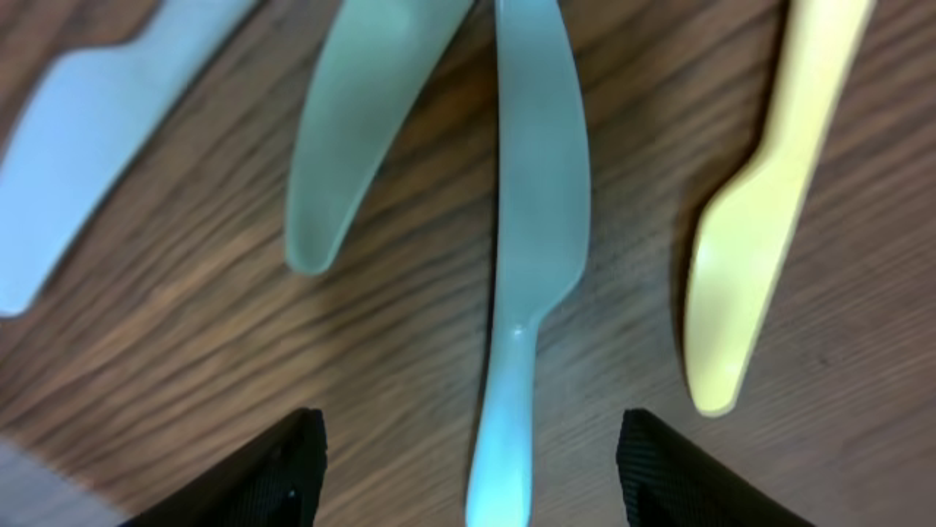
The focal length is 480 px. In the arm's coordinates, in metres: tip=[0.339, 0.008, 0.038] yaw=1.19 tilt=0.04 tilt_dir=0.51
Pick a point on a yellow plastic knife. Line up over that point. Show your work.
Yellow plastic knife: at (752, 211)
Where the gripper would land: (460, 317)
Error right in the image ~ 0.070 m
Error up in the image ~ 0.035 m
Image right, in the arm's axes = (cos(yaw), sin(yaw)) = (cos(1.19), sin(1.19)) = (0.372, 0.928)
Image up, in the arm's axes = (-sin(yaw), cos(yaw)) = (-0.928, 0.372)
Move = error right * image right + error up * image up = 0.070 * (0.372, 0.928) + 0.035 * (-0.928, 0.372) = (-0.006, 0.078) m
Goal = tip + move = (0.339, 0.008) + (-0.006, 0.078) = (0.333, 0.086) m
Length of the move = sqrt((-0.006)**2 + 0.078**2) = 0.078 m
Lined up already (within 0.02 m)? 0.078 >= 0.02, so no
